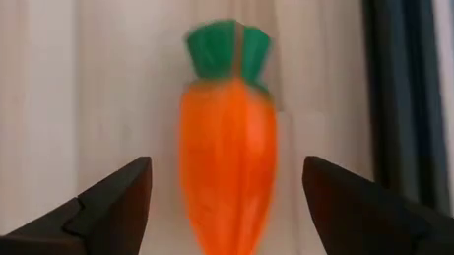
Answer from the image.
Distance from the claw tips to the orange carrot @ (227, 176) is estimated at 0.006 m.
